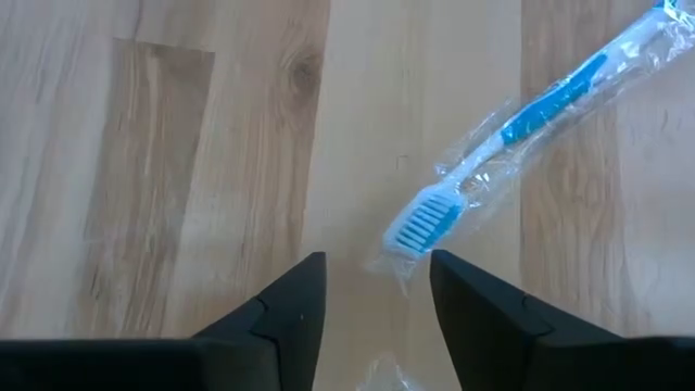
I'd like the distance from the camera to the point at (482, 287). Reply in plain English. 8 centimeters from the camera.
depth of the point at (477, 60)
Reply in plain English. I'd estimate 16 centimeters.
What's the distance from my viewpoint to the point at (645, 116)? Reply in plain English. 16 centimeters or so.
